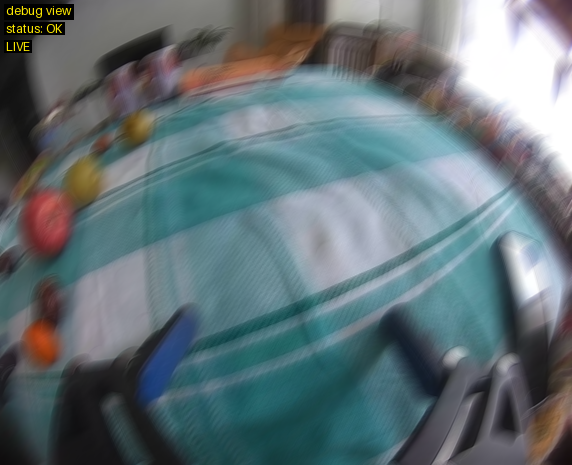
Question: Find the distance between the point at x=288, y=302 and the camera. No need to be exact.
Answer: 12 centimeters

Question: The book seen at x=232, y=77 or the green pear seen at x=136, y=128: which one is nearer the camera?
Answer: the green pear

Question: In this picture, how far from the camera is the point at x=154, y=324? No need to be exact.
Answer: 11 centimeters

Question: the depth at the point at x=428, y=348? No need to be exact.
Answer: 7 centimeters

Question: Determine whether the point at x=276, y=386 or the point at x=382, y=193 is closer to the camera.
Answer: the point at x=276, y=386

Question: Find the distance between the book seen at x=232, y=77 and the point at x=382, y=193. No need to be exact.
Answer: 36 centimeters

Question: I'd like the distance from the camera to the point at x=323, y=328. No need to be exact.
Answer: 11 centimeters

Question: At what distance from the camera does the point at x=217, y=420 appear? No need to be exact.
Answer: 8 centimeters

